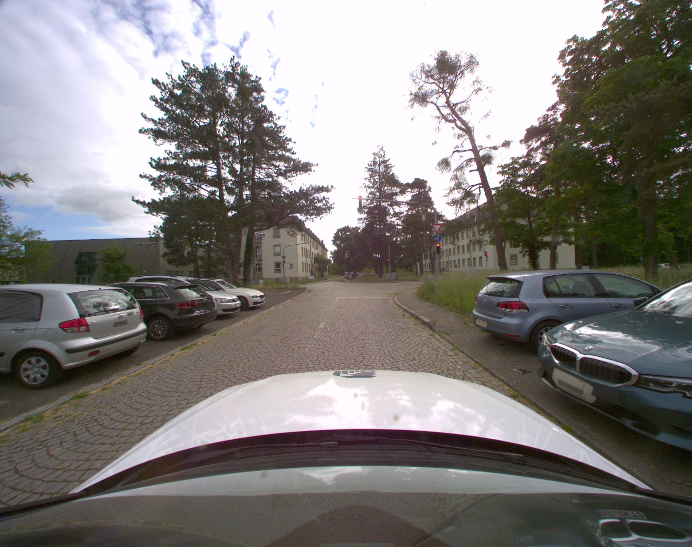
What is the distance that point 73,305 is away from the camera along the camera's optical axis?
4033 mm

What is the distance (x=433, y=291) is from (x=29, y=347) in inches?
499

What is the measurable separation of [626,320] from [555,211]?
72.8 feet

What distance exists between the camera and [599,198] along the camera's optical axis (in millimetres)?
17481

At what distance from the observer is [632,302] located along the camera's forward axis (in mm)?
3624

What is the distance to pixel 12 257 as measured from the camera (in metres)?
30.0

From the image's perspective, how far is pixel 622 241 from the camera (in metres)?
17.9

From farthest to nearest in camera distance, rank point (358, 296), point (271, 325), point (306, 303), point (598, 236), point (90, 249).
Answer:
point (90, 249) > point (598, 236) > point (358, 296) > point (306, 303) > point (271, 325)

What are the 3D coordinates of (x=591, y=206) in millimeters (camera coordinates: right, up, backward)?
(16287, 4376, -17552)

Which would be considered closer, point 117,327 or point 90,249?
point 117,327

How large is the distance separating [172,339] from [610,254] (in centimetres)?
10578

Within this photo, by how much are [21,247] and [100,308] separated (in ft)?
139

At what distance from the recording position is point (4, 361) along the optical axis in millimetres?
3830

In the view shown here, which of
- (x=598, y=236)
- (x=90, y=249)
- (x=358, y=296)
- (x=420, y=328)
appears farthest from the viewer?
(x=90, y=249)

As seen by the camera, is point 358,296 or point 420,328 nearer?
point 420,328

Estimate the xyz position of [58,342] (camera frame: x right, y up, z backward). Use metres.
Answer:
(-4.31, -1.03, -3.83)

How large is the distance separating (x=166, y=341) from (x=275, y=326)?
267 centimetres

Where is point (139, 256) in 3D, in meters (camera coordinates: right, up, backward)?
(-43.13, 3.24, -52.93)

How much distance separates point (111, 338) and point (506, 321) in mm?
6870

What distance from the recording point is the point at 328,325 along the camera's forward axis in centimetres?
767

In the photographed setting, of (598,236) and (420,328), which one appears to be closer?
(420,328)

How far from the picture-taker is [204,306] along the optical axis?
23.4 feet

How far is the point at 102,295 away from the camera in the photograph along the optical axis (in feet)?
17.0
